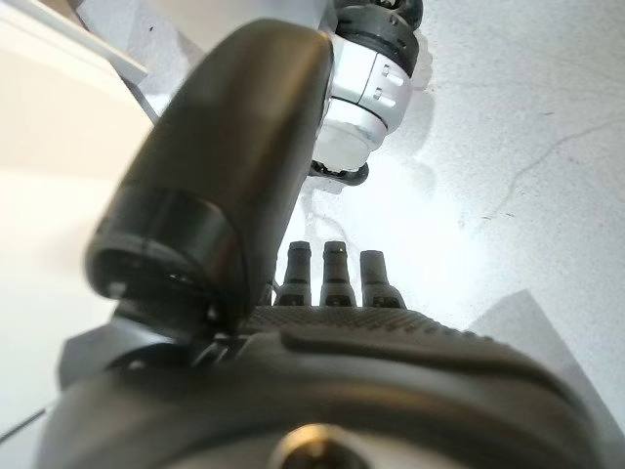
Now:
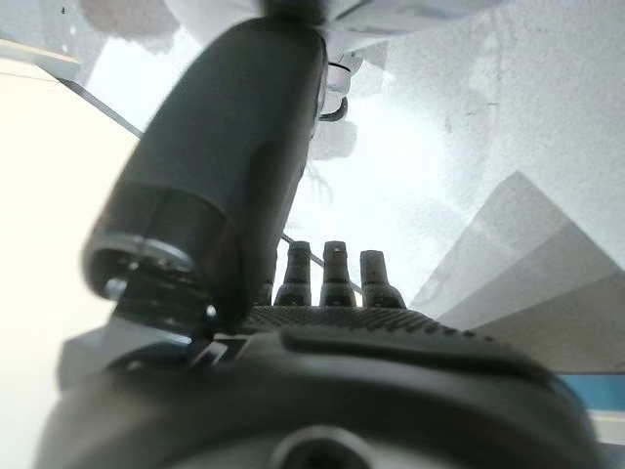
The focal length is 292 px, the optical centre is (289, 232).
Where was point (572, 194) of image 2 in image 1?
[581, 334]
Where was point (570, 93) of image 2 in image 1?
[594, 228]
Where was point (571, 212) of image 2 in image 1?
[578, 353]
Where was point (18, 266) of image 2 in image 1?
out of view
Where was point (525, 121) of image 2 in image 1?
[542, 242]
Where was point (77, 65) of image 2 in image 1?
[145, 74]
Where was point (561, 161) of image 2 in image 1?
[574, 294]
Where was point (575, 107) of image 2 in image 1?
[597, 244]
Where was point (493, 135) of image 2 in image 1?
[506, 246]
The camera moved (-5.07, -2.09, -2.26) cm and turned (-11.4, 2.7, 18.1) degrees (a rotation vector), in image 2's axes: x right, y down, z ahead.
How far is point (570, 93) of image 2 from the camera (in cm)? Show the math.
Same point in image 1: (594, 228)
Lens distortion: small
Without the rotation = (594, 228) rotated by (11.4, -2.7, -18.1) degrees = (557, 77)
Disparity in y = 77 - 93 = -16 px
Pixels from centre = 77 - 232 = -155 px
Depth = (focal length · move down - pixels from centre · move ahead) / disparity = (292 · (-2.09) - (-155) · (-2.26)) / (-16) = (-610.28 - 350.3) / (-16) = -960.58 / (-16) = 60.0 cm
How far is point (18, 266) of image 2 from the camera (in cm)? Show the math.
Same point in image 1: out of view, so can't triangulate
Estimated depth ≈ 24.6 cm
